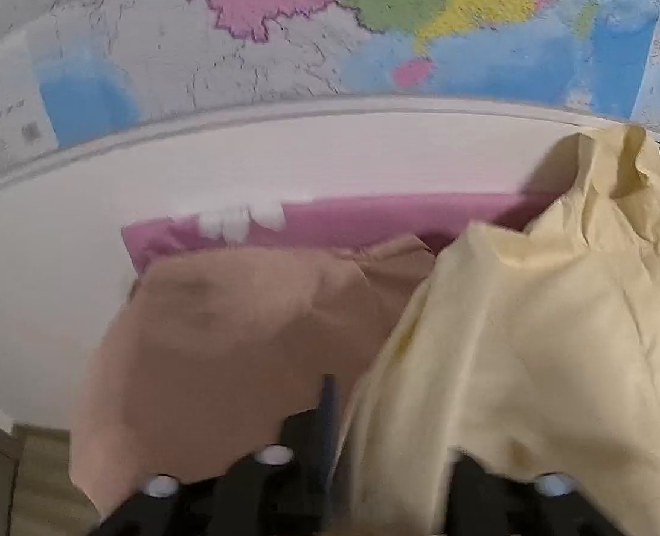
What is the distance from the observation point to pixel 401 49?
0.255 metres

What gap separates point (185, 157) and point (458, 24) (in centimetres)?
26.2

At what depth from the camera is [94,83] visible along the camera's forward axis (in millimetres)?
250

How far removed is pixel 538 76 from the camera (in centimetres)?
25.9

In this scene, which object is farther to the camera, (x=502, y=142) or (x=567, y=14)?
(x=502, y=142)

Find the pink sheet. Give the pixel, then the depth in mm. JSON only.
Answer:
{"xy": [381, 220], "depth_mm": 355}

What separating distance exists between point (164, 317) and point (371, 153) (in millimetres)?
227

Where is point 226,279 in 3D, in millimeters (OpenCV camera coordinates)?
(-87, 9, 301)

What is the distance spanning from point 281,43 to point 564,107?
26.1 centimetres

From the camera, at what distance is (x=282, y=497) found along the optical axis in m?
0.070

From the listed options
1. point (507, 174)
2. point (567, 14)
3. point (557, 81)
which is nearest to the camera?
point (567, 14)

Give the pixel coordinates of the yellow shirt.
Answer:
(593, 359)

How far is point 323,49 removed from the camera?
25.6 centimetres

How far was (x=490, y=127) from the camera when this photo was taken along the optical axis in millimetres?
301

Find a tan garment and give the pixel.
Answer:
(243, 347)

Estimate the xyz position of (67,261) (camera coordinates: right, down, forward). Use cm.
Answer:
(-33.6, -1.4, 38.6)

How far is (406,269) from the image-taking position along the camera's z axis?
0.976 ft

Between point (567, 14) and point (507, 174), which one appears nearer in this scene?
point (567, 14)

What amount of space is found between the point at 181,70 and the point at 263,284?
0.638 feet

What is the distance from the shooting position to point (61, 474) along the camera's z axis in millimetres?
833
